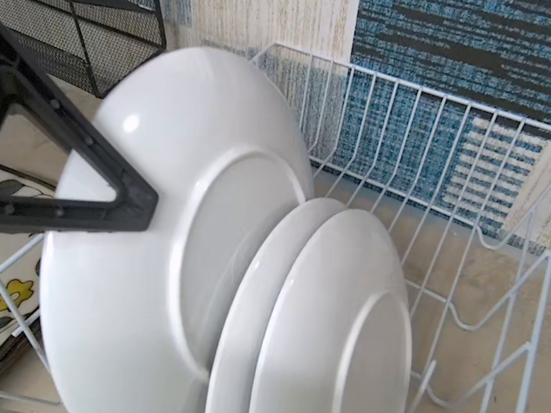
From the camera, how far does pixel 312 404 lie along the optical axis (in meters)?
0.22

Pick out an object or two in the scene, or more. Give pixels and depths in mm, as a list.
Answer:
- held plate [130,313]: 188 mm

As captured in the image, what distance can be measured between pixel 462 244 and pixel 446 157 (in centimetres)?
9.1

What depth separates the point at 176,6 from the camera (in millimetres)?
598

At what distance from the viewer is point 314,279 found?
9.07 inches

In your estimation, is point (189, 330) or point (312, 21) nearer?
point (189, 330)

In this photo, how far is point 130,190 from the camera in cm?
18.1

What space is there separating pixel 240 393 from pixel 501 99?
0.39 metres

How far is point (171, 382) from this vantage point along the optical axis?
0.20m

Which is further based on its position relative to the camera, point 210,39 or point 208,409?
point 210,39

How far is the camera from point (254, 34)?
563 mm

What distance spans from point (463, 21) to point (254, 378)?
1.244 ft

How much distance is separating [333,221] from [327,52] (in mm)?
316

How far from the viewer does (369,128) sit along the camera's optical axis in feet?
1.80

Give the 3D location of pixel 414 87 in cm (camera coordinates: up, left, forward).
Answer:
(11.5, -14.5, 49.5)

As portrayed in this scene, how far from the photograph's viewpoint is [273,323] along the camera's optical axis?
211 mm

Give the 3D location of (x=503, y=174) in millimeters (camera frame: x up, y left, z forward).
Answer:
(30, -242, 496)
